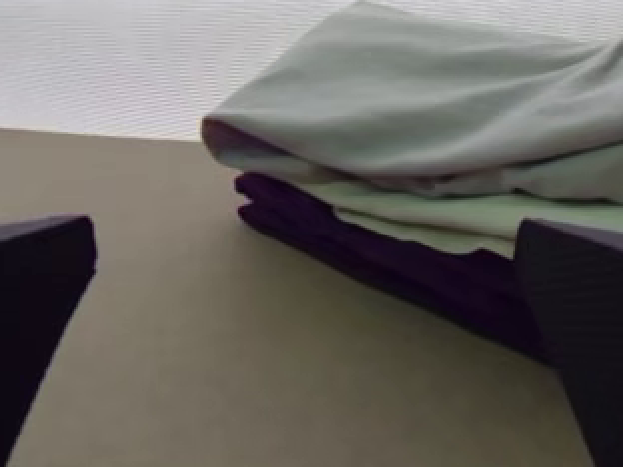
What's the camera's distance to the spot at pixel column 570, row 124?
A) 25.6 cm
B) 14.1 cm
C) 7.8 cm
A
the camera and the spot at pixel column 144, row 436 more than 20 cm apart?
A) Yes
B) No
A
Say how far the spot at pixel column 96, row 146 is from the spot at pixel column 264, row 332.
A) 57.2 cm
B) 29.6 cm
B
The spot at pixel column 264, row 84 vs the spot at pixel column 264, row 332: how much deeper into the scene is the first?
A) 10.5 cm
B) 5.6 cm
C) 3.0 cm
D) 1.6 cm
B
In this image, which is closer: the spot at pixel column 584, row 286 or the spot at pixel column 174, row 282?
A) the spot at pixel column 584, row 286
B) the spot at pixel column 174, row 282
A
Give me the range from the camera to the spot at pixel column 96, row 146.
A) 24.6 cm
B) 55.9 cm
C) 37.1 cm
B
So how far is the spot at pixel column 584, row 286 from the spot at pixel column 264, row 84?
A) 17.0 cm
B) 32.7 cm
B
